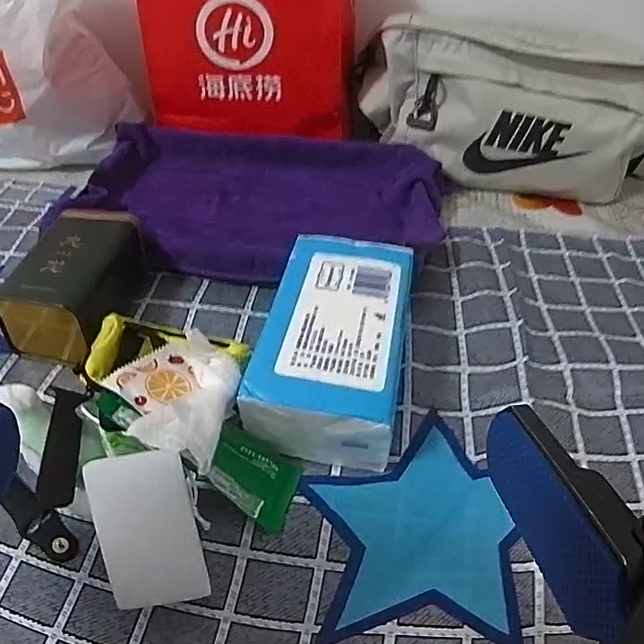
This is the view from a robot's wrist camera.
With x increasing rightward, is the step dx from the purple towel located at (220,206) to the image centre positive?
yes

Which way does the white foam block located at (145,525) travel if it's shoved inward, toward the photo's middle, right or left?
right

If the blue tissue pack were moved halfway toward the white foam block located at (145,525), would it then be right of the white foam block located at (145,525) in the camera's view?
yes

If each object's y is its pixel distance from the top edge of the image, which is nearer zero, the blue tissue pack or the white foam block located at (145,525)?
the blue tissue pack

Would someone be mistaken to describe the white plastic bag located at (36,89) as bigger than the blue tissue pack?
no

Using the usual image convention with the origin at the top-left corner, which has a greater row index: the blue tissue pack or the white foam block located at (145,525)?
the white foam block

